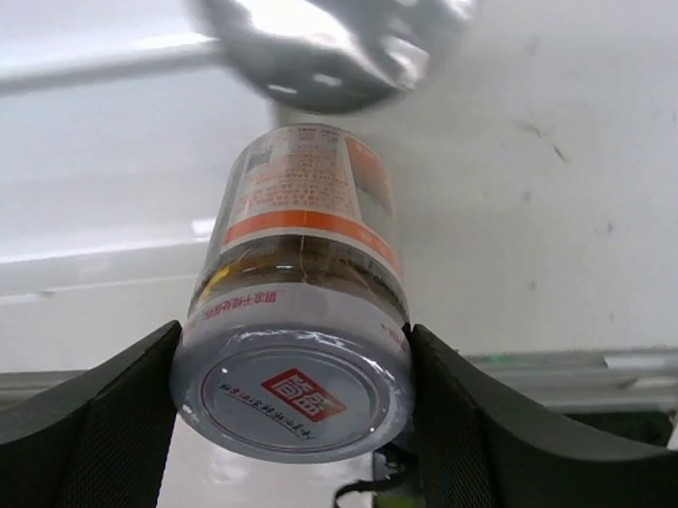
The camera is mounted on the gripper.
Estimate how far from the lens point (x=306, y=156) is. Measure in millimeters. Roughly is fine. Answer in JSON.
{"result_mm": 167}

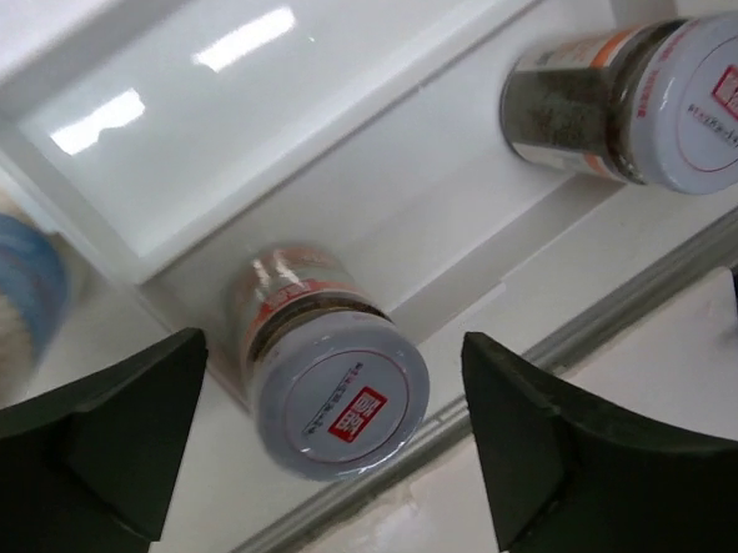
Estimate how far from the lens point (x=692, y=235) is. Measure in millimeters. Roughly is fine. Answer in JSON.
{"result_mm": 327}

